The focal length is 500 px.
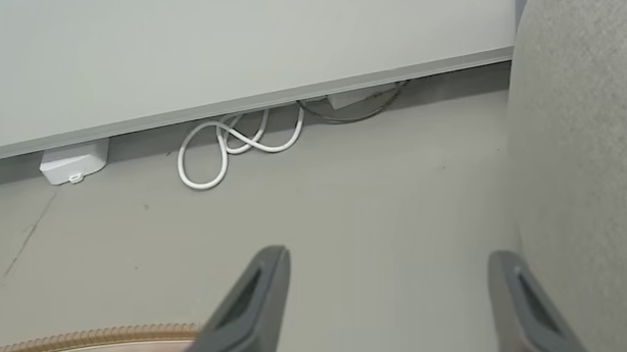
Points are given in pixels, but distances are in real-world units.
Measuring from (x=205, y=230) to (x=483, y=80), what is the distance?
0.459 m

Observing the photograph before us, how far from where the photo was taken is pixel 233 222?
67.5 cm

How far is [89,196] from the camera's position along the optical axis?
0.804 metres

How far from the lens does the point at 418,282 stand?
52.3cm

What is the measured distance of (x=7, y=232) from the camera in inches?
31.32

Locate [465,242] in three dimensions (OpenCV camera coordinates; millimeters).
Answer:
(170, 74, 541)

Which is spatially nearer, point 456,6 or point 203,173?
point 456,6

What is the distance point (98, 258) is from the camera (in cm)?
69.7

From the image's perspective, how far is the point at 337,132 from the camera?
759mm

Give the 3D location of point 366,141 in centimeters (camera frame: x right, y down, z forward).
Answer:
(7.6, -4.9, 72.2)

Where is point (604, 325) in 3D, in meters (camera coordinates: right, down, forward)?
(0.123, 0.063, 0.190)

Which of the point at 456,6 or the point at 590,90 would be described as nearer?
the point at 590,90

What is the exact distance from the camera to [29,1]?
0.670 m

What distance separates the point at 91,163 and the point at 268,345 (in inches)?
32.66

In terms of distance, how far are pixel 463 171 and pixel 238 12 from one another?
0.341m

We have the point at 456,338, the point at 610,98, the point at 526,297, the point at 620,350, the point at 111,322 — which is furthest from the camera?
the point at 111,322

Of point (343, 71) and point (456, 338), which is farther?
point (343, 71)

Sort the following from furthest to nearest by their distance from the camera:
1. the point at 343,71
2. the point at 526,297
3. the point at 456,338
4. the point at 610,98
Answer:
1. the point at 343,71
2. the point at 456,338
3. the point at 610,98
4. the point at 526,297

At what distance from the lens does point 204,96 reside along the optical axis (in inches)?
29.27

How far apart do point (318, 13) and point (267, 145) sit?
0.697 ft

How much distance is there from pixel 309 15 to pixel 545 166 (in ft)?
1.467

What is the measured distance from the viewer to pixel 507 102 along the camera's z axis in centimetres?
70.1

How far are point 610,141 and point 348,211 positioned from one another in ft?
1.462
